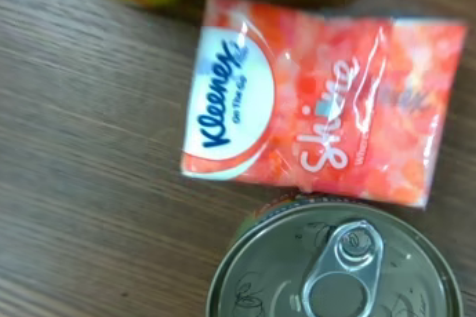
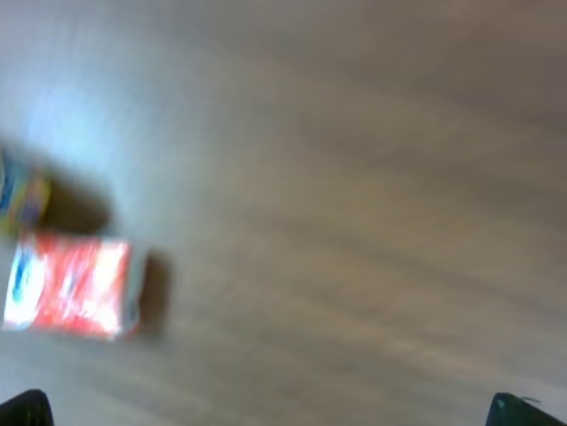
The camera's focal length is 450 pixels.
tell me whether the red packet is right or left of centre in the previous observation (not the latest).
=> right
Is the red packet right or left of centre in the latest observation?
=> left
